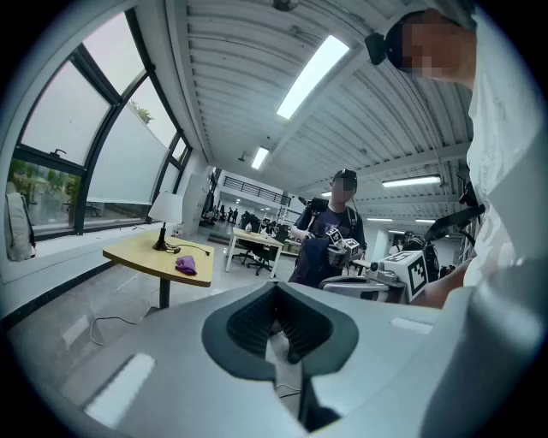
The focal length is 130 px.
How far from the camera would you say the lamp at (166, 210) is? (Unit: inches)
24.3

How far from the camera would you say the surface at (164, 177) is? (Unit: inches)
92.7

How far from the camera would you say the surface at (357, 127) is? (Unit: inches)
61.5

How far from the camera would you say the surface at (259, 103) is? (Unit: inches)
66.0

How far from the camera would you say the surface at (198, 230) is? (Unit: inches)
169.6

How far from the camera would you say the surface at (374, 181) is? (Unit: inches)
112.0

